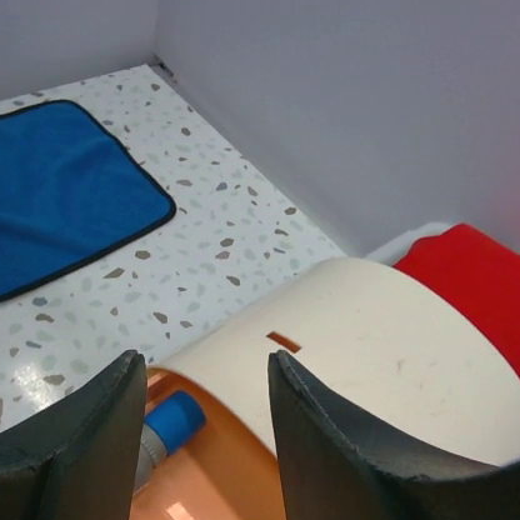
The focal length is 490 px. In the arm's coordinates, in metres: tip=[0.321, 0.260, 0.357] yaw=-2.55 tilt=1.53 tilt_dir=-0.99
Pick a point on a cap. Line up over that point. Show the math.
Cap: at (176, 419)
Where the gripper would land: (155, 505)
Offset right in the image ≈ 0.008 m
Offset up in the image ≈ 0.044 m
Image right, in the arm's axes = (cos(yaw), sin(yaw)) = (cos(-2.55), sin(-2.55)) = (-0.830, -0.558)
Image up, in the arm's axes = (-sin(yaw), cos(yaw)) = (0.558, -0.830)
Move = offset right · image right + offset up · image up = 0.008 · (-0.830, -0.558) + 0.044 · (0.558, -0.830) = (0.018, -0.041) m
Target = tip + move = (0.321, 0.260) + (0.018, -0.041) = (0.339, 0.219) m
Length of the move = √(0.018² + (-0.041)²) = 0.045 m
Lined up before moving (within 0.02 m)? 0.045 ≥ 0.02, so no
